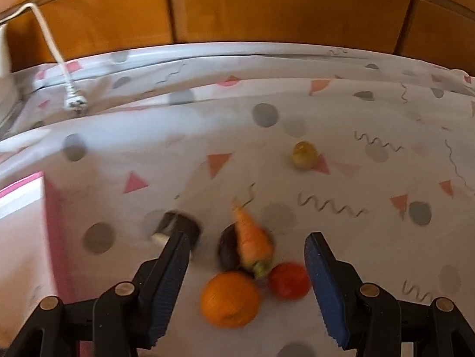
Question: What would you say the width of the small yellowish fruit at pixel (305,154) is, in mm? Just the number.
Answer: 29

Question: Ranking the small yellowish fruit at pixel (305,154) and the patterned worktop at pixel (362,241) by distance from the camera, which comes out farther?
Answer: small yellowish fruit

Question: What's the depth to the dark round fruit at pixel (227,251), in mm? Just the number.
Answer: 183

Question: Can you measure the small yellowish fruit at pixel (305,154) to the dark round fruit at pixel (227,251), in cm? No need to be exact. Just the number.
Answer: 12

